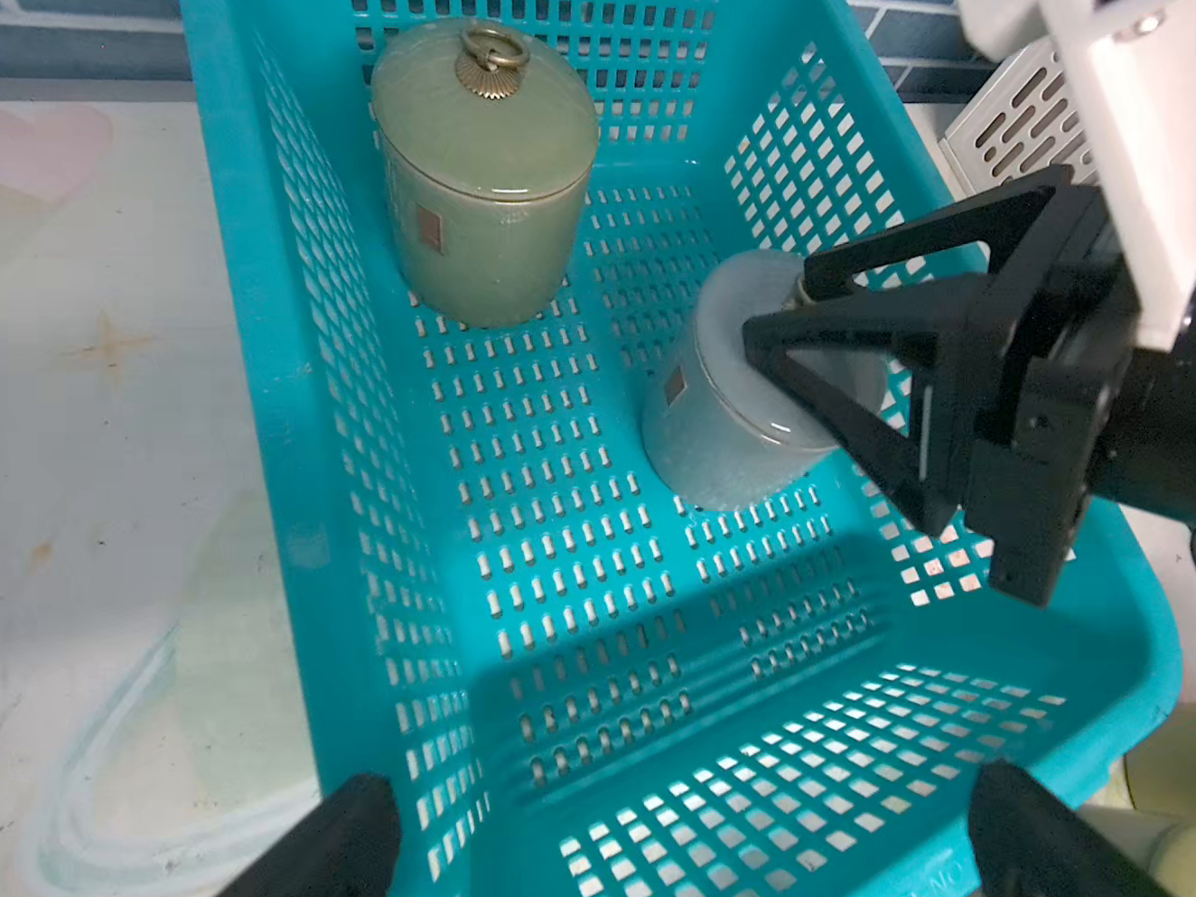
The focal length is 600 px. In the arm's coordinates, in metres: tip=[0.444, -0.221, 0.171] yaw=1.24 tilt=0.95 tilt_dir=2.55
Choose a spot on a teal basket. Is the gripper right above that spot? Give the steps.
Teal basket: pixel (680, 714)
Where the gripper would land: (544, 751)
Error right in the image ≈ 0.055 m
Error up in the image ≈ 0.012 m
Image right, in the arm's axes = (cos(yaw), sin(yaw)) = (cos(1.24), sin(1.24)) = (0.325, 0.946)
Image up, in the arm's axes = (-sin(yaw), cos(yaw)) = (-0.946, 0.325)
Move = error right × image right + error up × image up = 0.055 × (0.325, 0.946) + 0.012 × (-0.946, 0.325) = (0.007, 0.056) m
Target = tip + move = (0.444, -0.221) + (0.007, 0.056) = (0.451, -0.165) m
Distance to move = √(0.007² + 0.056²) = 0.056 m
Lined up (within 0.02 m)? 0.056 ≥ 0.02, so no
